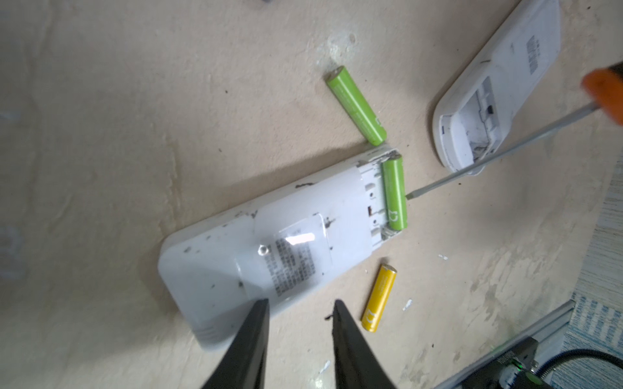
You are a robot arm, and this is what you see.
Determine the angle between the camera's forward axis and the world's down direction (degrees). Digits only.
32
